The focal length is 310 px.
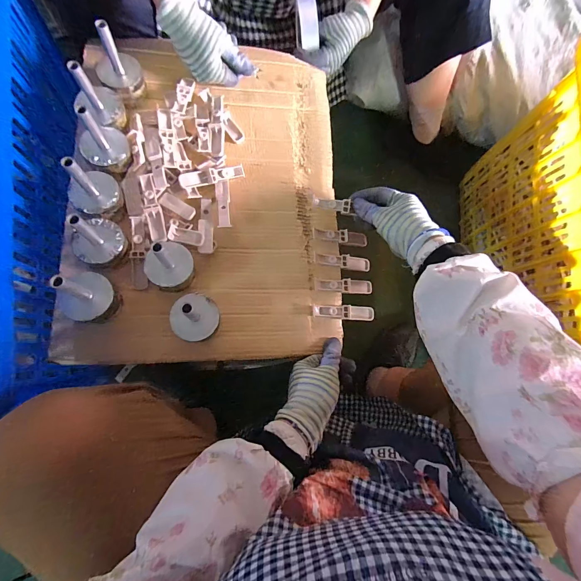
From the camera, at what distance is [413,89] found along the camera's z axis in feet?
2.395

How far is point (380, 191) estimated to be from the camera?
455 millimetres

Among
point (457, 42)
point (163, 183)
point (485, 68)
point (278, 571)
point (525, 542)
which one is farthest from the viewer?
point (485, 68)

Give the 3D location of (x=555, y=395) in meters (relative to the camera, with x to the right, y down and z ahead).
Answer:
(0.196, 0.078, 0.228)

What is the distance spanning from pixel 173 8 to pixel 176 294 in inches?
15.21

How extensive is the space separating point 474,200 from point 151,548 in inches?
35.50

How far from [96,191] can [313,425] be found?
40.8 centimetres

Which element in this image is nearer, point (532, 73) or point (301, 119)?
point (301, 119)

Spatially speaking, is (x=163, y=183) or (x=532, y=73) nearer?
(x=163, y=183)

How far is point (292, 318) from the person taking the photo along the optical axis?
0.461m

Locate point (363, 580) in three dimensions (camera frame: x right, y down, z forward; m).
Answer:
(0.042, 0.170, 0.180)

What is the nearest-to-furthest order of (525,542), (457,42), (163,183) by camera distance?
(525,542), (163,183), (457,42)

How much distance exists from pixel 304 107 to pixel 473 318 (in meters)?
0.437

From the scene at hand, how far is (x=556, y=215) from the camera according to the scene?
1.781 ft

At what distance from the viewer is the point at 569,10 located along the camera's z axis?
66.3 cm

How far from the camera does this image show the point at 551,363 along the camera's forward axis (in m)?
0.242

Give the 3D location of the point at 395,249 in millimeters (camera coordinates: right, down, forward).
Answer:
(144, -56, 423)

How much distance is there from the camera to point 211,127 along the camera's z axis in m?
0.470

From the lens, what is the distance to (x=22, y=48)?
0.464 meters

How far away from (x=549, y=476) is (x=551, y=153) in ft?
1.964

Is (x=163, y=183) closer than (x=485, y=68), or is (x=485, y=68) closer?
(x=163, y=183)

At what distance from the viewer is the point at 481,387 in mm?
286

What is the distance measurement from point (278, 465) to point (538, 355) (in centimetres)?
26.3
